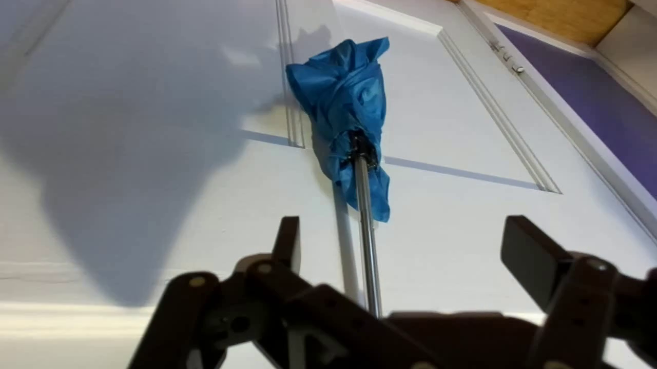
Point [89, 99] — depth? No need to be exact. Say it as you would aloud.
Thirty-five centimetres.
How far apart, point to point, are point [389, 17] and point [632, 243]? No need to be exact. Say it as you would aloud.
Sixty-one centimetres.
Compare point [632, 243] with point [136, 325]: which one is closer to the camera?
Point [136, 325].
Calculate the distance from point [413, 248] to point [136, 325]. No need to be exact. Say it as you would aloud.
Twenty-three centimetres.
